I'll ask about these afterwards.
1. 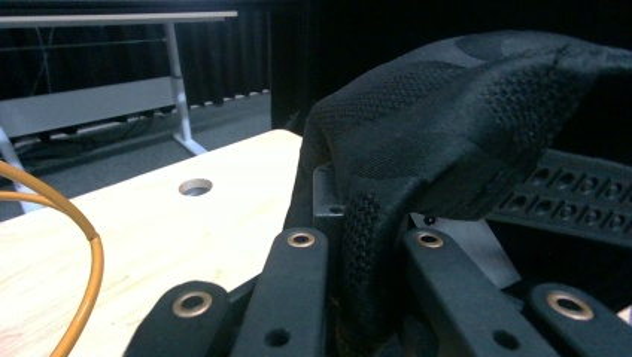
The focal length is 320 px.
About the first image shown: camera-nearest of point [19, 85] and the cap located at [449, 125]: The cap located at [449, 125]
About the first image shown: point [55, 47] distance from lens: 158 centimetres
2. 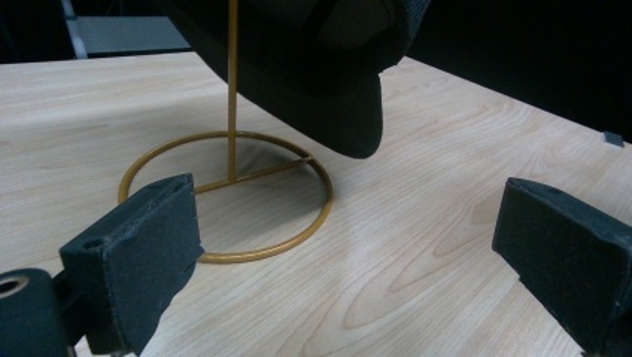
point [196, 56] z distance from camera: 49 centimetres
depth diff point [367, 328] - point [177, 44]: -149 centimetres
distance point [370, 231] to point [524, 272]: 15 centimetres
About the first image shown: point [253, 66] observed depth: 248 centimetres
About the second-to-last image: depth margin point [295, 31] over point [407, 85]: 130 centimetres
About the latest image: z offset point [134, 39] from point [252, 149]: 122 centimetres
